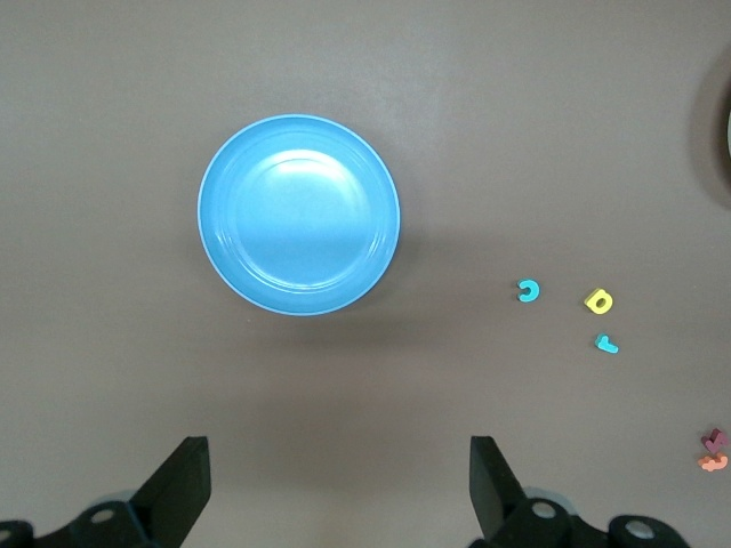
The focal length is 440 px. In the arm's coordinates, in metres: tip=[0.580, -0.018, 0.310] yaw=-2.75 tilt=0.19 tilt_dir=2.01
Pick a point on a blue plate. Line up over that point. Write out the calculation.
Blue plate: at (300, 215)
Where the gripper would land: (356, 255)
Gap right in the picture ≈ -0.056 m
Gap up in the picture ≈ 0.044 m
Picture right, in the arm's axes = (cos(yaw), sin(yaw)) = (cos(-2.75), sin(-2.75)) = (-0.924, -0.382)
Picture up, in the arm's axes = (-sin(yaw), cos(yaw)) = (0.382, -0.924)
Move = gap right · picture right + gap up · picture up = -0.056 · (-0.924, -0.382) + 0.044 · (0.382, -0.924) = (0.069, -0.019) m
New position = tip + move = (0.580, -0.018) + (0.069, -0.019) = (0.649, -0.037) m
Distance to move = √(0.069² + (-0.019)²) = 0.072 m
Lined up already (within 0.02 m)? 0.072 ≥ 0.02, so no
